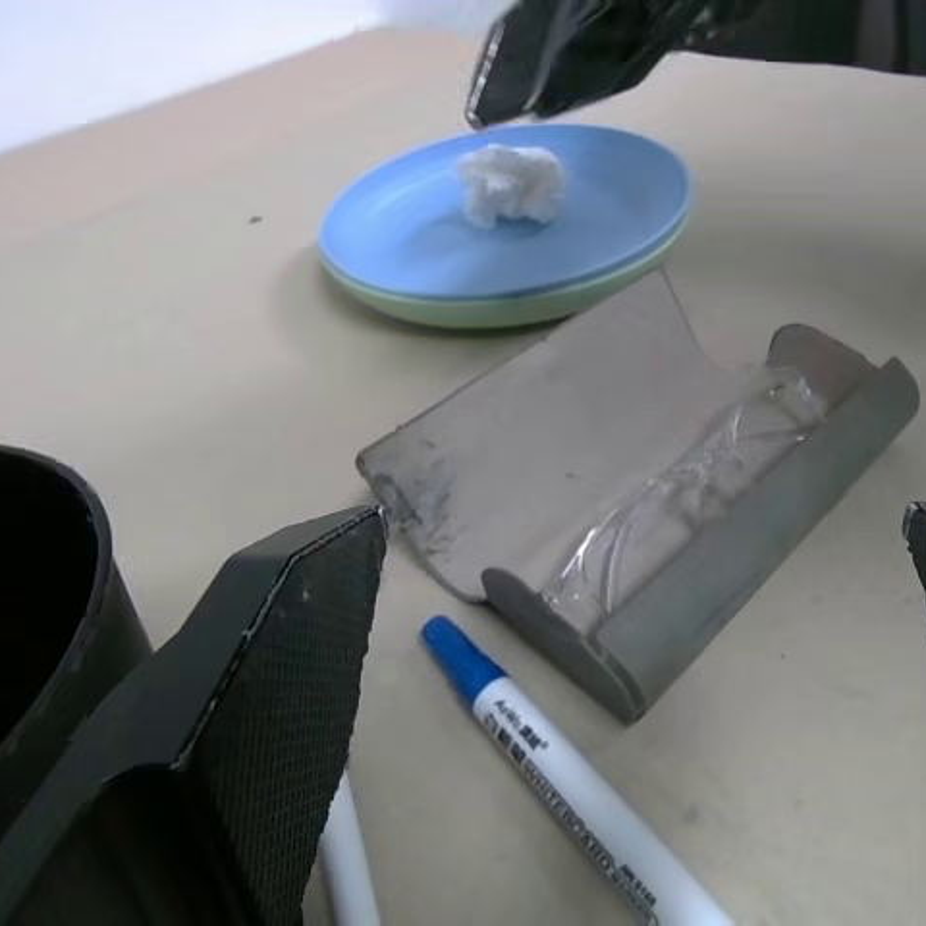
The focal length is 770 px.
Q: How far should the jaws open to grab the crumpled white tissue at pixel (504, 178) (centimetres)?
A: Approx. 3.7 centimeters
Q: Please report the distance between the lens and the mint green plate at pixel (523, 305). Use centimetres.
A: Approx. 33.2 centimeters
Q: Tell me how far into the scene the crumpled white tissue at pixel (504, 178) sits, measured from the camera. Use centimetres.
A: Approx. 39.3 centimeters
Q: How far is the crumpled white tissue at pixel (504, 178) from the mint green plate at pixel (523, 305) (centimetres)?
A: Approx. 10.1 centimeters
